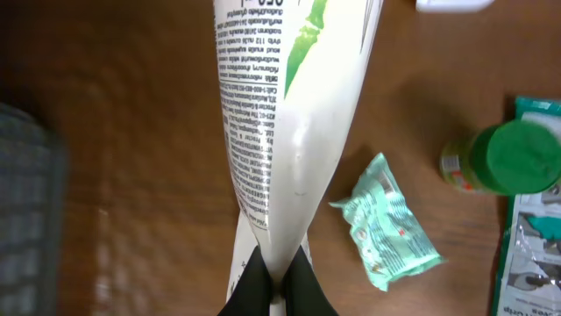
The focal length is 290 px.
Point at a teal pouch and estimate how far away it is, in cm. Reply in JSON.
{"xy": [398, 253], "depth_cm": 28.9}
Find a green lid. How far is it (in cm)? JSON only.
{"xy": [514, 154], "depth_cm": 24.6}
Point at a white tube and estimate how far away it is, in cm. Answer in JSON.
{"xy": [294, 44], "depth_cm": 6.8}
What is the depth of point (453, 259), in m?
0.32
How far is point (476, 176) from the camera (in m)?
0.27
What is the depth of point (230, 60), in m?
0.07
